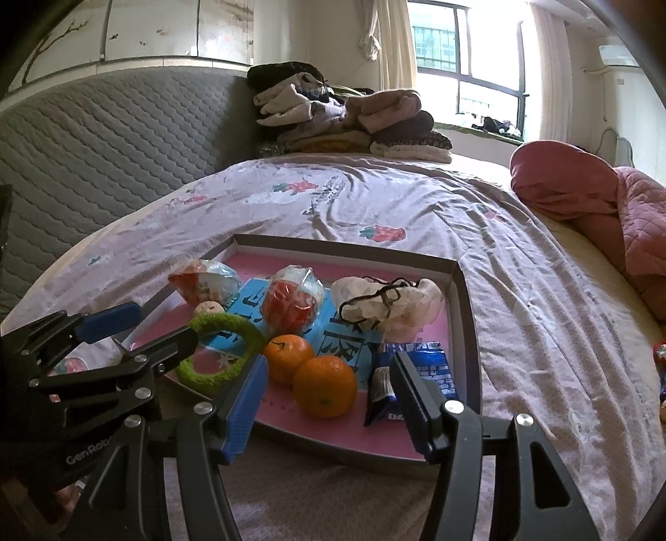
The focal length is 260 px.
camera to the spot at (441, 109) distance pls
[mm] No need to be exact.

2368mm

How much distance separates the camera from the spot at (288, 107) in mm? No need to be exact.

1021mm

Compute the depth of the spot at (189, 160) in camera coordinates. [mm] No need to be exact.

812mm

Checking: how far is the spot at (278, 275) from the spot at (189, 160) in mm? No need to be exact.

944mm

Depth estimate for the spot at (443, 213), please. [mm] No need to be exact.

443mm

